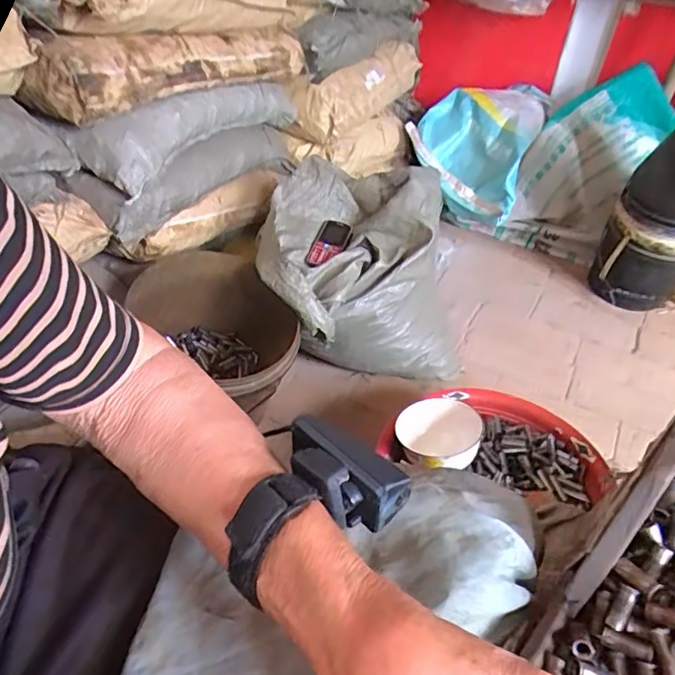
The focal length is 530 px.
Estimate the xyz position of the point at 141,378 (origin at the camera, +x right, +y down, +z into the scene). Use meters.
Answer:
(-0.116, 0.024, 0.315)

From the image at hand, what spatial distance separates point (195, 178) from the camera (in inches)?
37.02

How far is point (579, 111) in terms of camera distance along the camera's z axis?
1.43 m

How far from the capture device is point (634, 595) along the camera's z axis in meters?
0.30

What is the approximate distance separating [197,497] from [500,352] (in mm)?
1036

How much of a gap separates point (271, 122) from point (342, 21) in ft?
0.85

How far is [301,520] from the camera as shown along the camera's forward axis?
0.819ft

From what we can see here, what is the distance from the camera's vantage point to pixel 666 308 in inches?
52.21

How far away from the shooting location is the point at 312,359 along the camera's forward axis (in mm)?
1114

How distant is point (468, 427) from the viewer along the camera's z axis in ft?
2.75

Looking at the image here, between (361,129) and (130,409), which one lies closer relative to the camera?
(130,409)

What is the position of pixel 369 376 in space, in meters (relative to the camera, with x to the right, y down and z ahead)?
(0.066, 0.081, 1.093)

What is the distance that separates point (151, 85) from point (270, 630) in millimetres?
772

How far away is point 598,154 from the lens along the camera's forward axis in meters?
1.47

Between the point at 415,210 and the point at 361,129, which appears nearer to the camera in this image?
the point at 415,210

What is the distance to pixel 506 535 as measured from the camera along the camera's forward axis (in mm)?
333

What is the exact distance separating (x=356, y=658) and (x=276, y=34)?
3.451ft

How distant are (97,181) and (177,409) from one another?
66.4 cm

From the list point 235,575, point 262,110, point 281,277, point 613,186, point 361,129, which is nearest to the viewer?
point 235,575

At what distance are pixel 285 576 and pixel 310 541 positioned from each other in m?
0.02

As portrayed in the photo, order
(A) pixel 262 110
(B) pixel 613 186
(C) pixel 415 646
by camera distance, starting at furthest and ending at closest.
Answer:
(B) pixel 613 186, (A) pixel 262 110, (C) pixel 415 646

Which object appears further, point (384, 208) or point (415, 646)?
point (384, 208)

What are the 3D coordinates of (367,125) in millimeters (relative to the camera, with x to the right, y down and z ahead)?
(74, -528, 1323)
